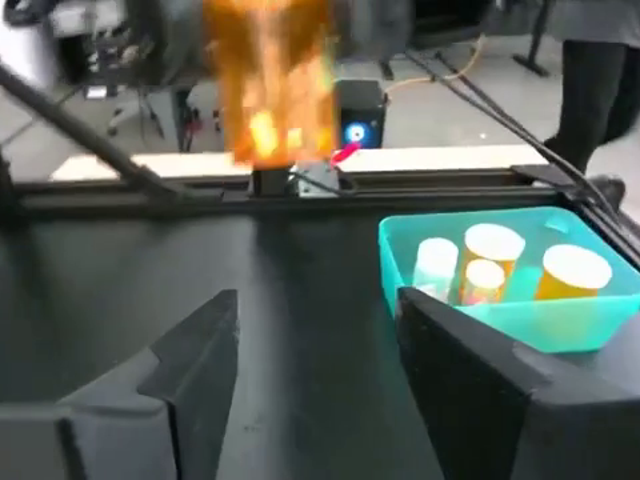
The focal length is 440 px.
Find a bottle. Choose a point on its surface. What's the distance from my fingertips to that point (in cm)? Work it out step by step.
Where the fingertips would meet: at (327, 310), depth ≈ 10.9 cm
Bottle: at (435, 271), depth ≈ 37.0 cm
Ahead = object depth − fingertip depth = 37.0 − 10.9 = 26.1 cm
Right of the fingertips ≈ 11.7 cm
Down from the fingertips ≈ 1.1 cm
Distance = √(ahead² + right² + down²) = √(26.1² + 11.7² + 1.1²) = 28.6 cm
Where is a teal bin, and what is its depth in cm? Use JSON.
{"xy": [562, 326], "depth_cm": 32.9}
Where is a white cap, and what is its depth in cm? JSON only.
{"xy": [574, 264], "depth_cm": 34.3}
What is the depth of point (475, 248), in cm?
36.4
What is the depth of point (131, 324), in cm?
40.1
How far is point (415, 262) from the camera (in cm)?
42.0
